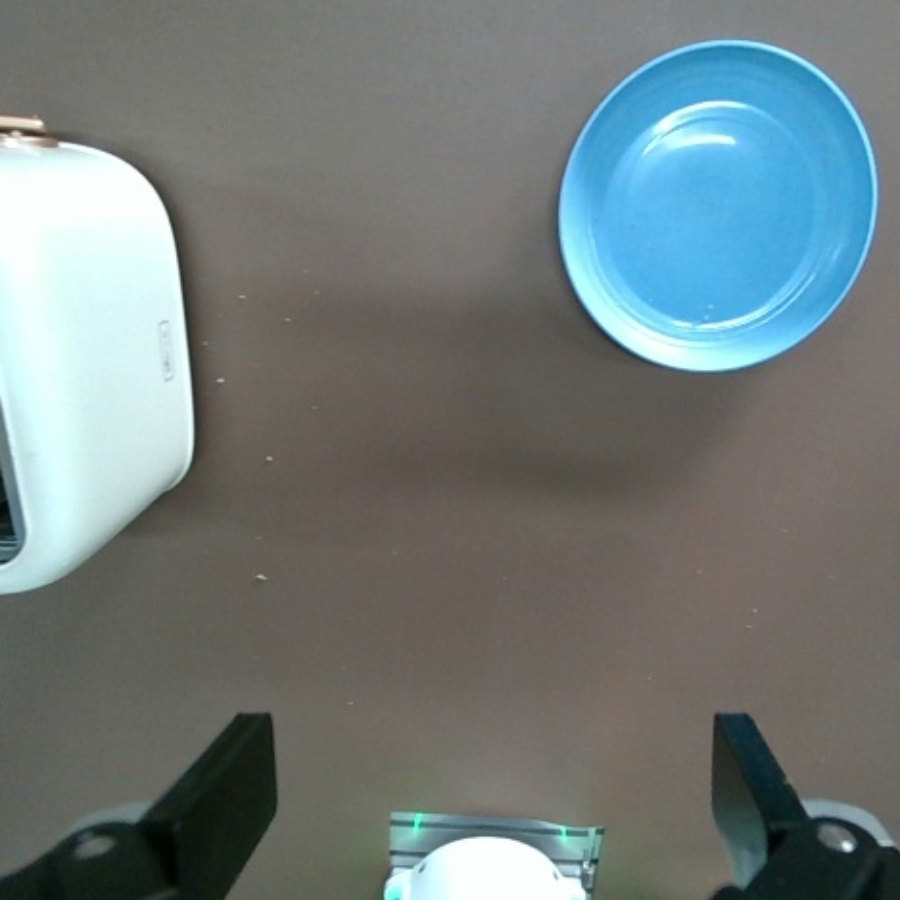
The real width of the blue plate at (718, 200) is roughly twenty centimetres.
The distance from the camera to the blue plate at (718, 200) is forty-eight centimetres.
